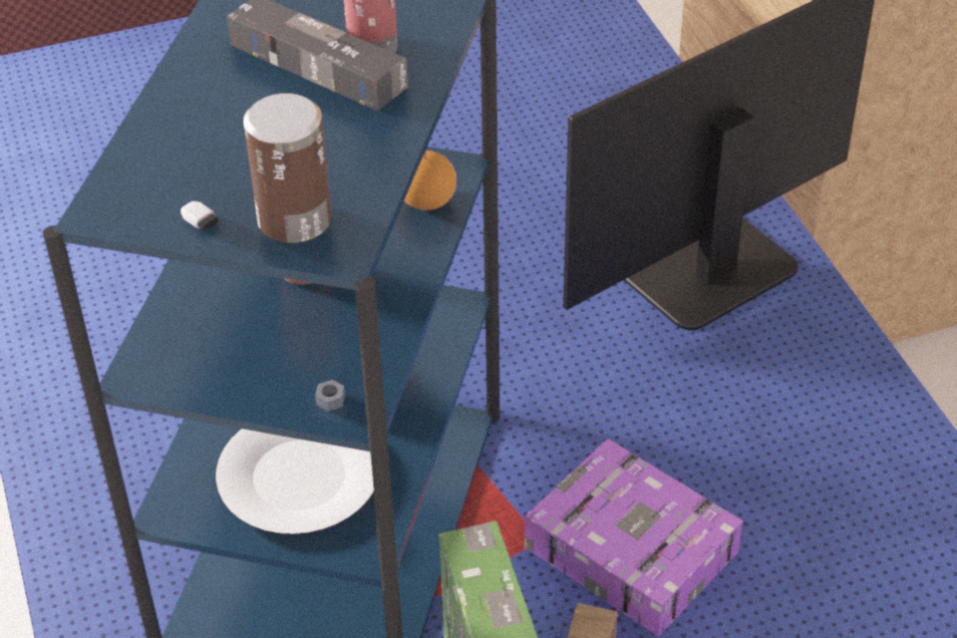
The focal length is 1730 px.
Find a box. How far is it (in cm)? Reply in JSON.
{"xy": [632, 535], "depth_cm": 204.4}
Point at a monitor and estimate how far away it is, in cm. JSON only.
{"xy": [710, 163], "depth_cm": 229.1}
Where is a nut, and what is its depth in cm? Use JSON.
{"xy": [328, 390], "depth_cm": 169.4}
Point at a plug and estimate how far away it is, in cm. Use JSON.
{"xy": [199, 215], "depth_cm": 154.6}
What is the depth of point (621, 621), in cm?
203.3
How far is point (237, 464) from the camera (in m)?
1.90
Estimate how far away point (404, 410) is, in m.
1.97
